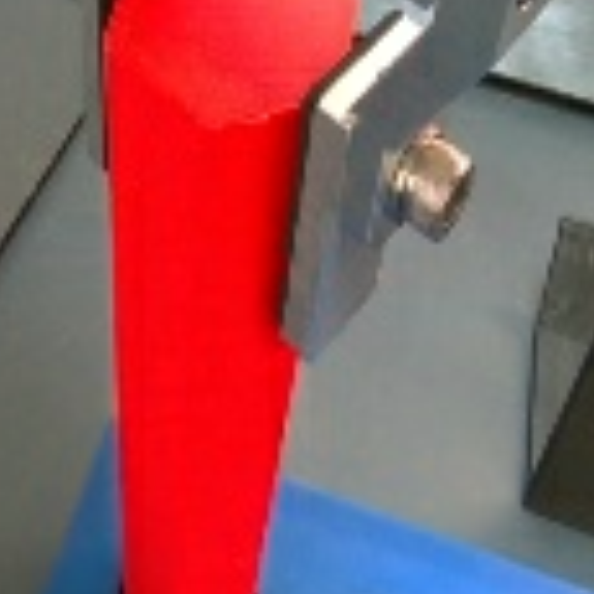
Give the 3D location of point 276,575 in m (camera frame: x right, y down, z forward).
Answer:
(-0.007, 0.064, 0.247)

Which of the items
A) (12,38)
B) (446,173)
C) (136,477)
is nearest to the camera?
(446,173)

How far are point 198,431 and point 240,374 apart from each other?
13mm

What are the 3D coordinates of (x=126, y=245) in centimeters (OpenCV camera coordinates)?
(-3.0, -0.7, 13.8)

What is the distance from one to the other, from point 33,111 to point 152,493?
284 mm

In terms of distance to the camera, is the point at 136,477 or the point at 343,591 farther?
the point at 343,591

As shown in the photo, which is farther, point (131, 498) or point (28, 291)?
point (28, 291)

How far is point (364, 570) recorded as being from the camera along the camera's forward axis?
0.253 metres

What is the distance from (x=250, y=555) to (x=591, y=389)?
0.533 feet

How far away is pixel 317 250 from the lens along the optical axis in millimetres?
125

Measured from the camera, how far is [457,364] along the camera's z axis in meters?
0.382

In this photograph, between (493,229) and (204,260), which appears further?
(493,229)

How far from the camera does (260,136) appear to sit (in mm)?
118

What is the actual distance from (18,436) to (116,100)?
0.730 ft

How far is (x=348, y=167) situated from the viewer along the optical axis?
116mm

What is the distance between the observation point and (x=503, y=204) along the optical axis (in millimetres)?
453

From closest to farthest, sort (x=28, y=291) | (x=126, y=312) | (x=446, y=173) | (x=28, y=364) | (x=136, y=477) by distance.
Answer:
1. (x=446, y=173)
2. (x=126, y=312)
3. (x=136, y=477)
4. (x=28, y=364)
5. (x=28, y=291)

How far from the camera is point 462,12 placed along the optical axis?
4.34 inches

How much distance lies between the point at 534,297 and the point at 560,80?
0.451ft

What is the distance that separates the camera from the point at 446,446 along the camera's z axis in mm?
354

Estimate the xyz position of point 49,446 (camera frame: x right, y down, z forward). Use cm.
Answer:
(-10.2, 4.6, 32.1)

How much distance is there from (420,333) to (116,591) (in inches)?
7.79

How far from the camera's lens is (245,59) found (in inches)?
4.83
